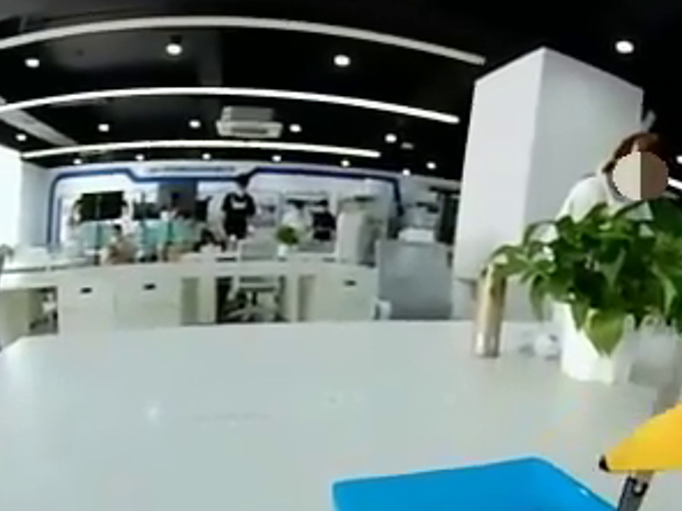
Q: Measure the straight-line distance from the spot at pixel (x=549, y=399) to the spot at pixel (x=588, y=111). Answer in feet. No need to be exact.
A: about 9 feet
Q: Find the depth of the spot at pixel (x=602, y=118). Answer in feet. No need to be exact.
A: about 10 feet
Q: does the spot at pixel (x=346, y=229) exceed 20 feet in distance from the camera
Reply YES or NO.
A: NO
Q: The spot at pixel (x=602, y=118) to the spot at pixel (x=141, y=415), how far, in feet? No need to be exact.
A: about 11 feet
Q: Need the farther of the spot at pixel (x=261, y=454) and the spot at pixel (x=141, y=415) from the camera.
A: the spot at pixel (x=141, y=415)
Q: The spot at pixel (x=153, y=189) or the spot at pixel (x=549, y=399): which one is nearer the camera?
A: the spot at pixel (x=549, y=399)
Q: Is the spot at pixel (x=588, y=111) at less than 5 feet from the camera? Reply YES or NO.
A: NO
